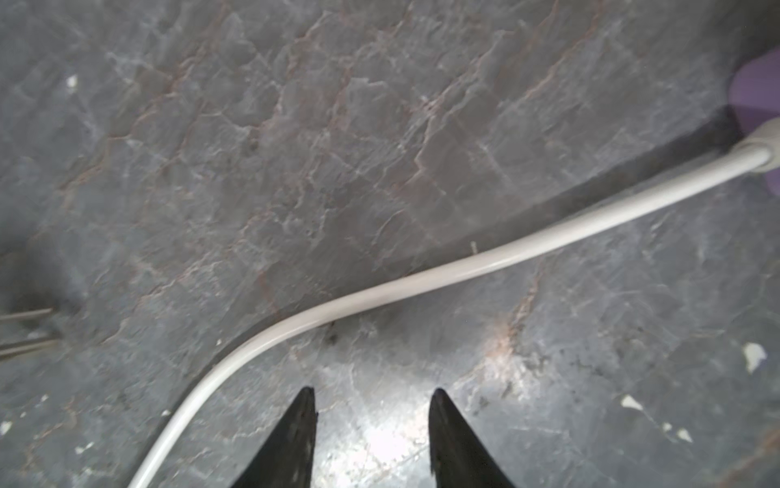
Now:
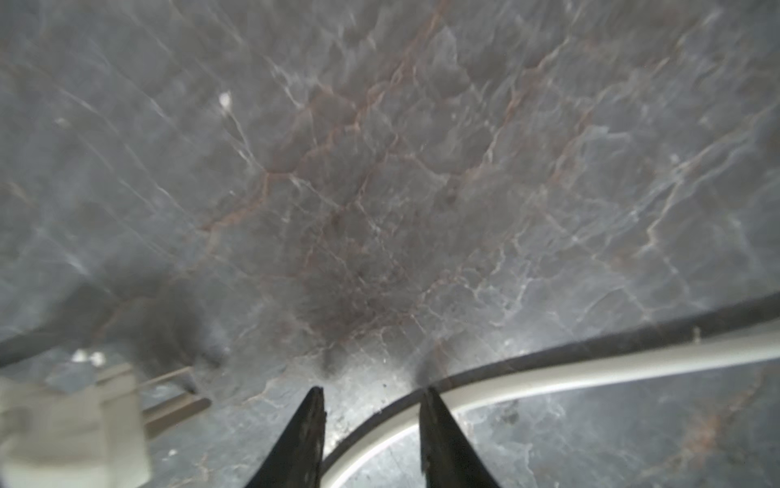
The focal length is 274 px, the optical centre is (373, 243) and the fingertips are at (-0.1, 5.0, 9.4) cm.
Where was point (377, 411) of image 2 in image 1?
[216, 343]
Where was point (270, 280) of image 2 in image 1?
[117, 228]
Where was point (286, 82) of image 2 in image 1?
[117, 64]
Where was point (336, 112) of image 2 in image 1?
[157, 84]
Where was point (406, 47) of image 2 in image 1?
[204, 29]
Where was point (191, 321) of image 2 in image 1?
[54, 271]
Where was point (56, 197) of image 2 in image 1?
out of view
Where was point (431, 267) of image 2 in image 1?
[245, 206]
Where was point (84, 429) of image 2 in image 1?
out of view
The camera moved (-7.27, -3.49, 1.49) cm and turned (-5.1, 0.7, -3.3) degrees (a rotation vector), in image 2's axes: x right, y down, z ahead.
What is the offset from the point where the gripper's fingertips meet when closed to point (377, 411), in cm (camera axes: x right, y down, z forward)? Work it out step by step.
In image 1: (216, 343)
Lens distortion: small
Without the rotation = (216, 343) rotated by (5.1, -0.7, 3.3) degrees = (211, 308)
Parallax in x = 211 - 377 = -166 px
Pixels from centre = 211 - 373 = -162 px
Depth = (focal length * move right - pixels from centre * move ahead) / parallax = (274 * (-7.27) - (-162) * 1.49) / (-166) = (-1991.98 - (-241.38)) / (-166) = -1750.6 / (-166) = 10.5 cm
Right of the camera ~ 0.2 cm
Down from the camera ~ 6.1 cm
From the fingertips = (right, down, depth) - fingertips = (0.2, 6.1, 10.5) - (-0.1, 5.0, 9.4) = (0.3, 1.1, 1.1) cm
Would closing now pinch that exact spot? maybe
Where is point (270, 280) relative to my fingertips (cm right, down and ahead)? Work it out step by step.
In image 1: (117, 228)
Lens distortion: small
Without the rotation = (117, 228) rotated by (5.1, -0.7, 3.3) degrees = (110, 188)
Parallax in x = 110 - 270 = -160 px
Pixels from centre = 110 - 373 = -263 px
Depth = (focal length * move right - pixels from centre * move ahead) / parallax = (274 * (-7.27) - (-263) * 1.49) / (-160) = (-1991.98 - (-391.87)) / (-160) = -1600.11 / (-160) = 10.0 cm
Right of the camera = (x - centre x) * depth / focal length = (270 - 373) * 10.0 / 274 = -3.8 cm
Down from the camera = (y - centre y) * depth / focal length = (280 - 243) * 10.0 / 274 = 1.4 cm
From the fingertips = (right, down, depth) - fingertips = (-3.8, 1.4, 10.0) - (-0.1, 5.0, 9.4) = (-3.7, -3.6, 0.6) cm
Would closing now pinch that exact spot? no
